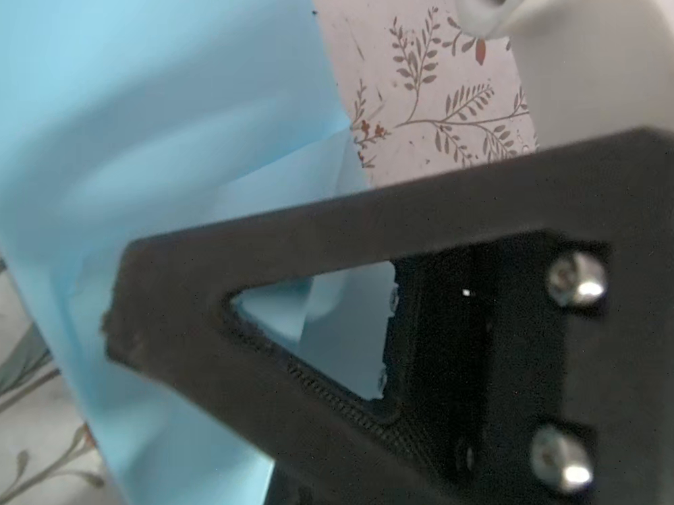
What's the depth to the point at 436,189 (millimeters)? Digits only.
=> 65
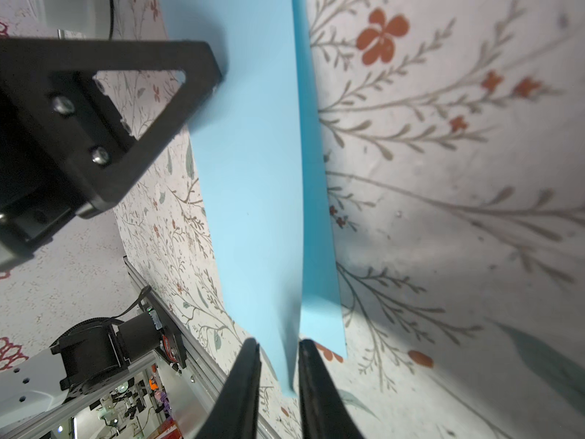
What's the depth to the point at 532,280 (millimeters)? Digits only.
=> 63
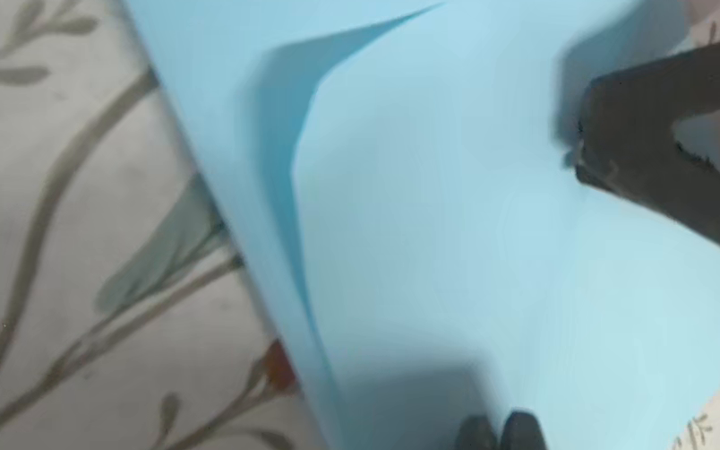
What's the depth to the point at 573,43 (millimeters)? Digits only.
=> 100
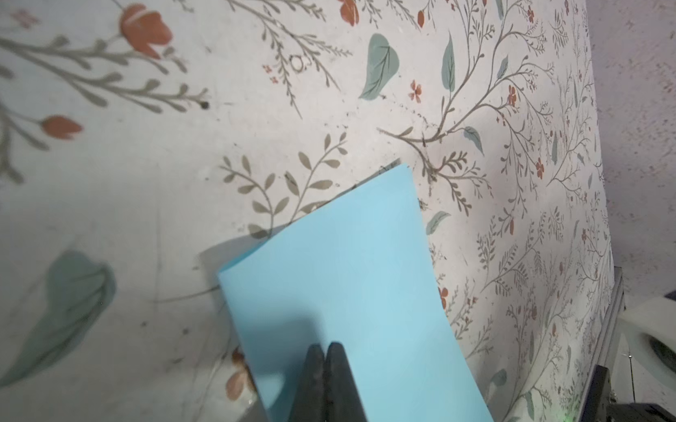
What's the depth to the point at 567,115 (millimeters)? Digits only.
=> 312
